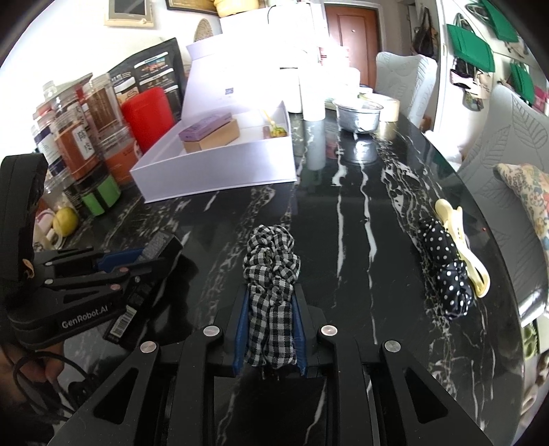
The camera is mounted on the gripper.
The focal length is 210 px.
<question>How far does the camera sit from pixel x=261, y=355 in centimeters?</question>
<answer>9.3 centimeters</answer>
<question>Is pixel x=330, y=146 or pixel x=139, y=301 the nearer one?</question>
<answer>Pixel x=139, y=301</answer>
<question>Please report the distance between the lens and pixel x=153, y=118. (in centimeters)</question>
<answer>31.5 centimeters</answer>
